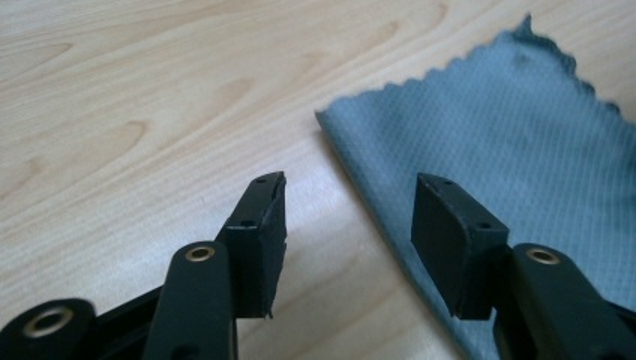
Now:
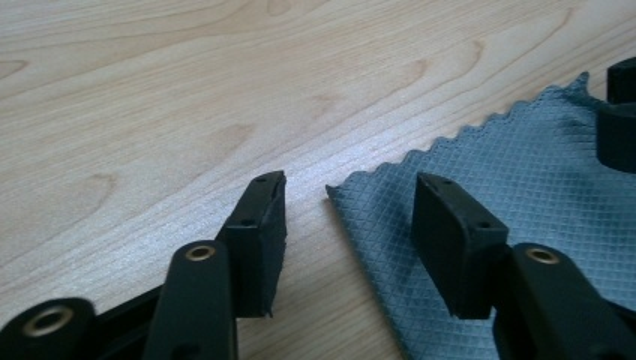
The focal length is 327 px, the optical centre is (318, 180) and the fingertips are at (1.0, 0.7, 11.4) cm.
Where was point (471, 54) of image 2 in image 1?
[437, 15]
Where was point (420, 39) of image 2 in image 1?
[392, 6]
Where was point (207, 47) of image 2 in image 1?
[213, 23]
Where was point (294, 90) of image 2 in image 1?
[286, 51]
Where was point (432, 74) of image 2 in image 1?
[403, 32]
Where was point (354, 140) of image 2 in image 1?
[339, 85]
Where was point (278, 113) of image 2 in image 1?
[273, 68]
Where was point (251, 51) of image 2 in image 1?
[249, 24]
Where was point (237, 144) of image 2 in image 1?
[242, 94]
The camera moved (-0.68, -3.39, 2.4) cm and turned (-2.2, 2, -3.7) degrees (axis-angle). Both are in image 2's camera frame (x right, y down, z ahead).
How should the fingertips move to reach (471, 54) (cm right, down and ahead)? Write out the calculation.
In image 1: (437, 15)
Lens distortion: small
Without the rotation = (437, 15) rotated by (2.2, -2, 3.7) degrees = (437, 9)
Parallax in y = 9 - 54 = -45 px
Pixels from centre = 9 - 180 = -171 px
Depth = (focal length × move down - pixels from centre × move ahead) / parallax = (327 × (-3.39) - (-171) × 2.4) / (-45) = (-1108.53 - (-410.4)) / (-45) = -698.13 / (-45) = 15.5 cm
Right of the camera = (x - centre x) × depth / focal length = (471 - 318) × 15.5 / 327 = 7.3 cm
Down from the camera = (y - centre y) × depth / focal length = (54 - 180) × 15.5 / 327 = -6.0 cm
From the fingertips = (right, down, depth) - fingertips = (7.3, -6.0, 15.5) - (1.0, 0.7, 11.4) = (6.3, -6.7, 4.1) cm
Would the fingertips close on that exact spot? no
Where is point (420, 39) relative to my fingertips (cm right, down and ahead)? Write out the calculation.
In image 1: (392, 6)
Lens distortion: small
Without the rotation = (392, 6) rotated by (2.2, -2, 3.7) degrees = (393, -4)
Parallax in y = -4 - 39 = -43 px
Pixels from centre = -4 - 180 = -184 px
Depth = (focal length × move down - pixels from centre × move ahead) / parallax = (327 × (-3.39) - (-184) × 2.4) / (-43) = (-1108.53 - (-441.6)) / (-43) = -666.93 / (-43) = 15.5 cm
Right of the camera = (x - centre x) × depth / focal length = (420 - 318) × 15.5 / 327 = 4.8 cm
Down from the camera = (y - centre y) × depth / focal length = (39 - 180) × 15.5 / 327 = -6.7 cm
From the fingertips = (right, down, depth) - fingertips = (4.8, -6.7, 15.5) - (1.0, 0.7, 11.4) = (3.8, -7.4, 4.1) cm
Would the fingertips close on that exact spot? no
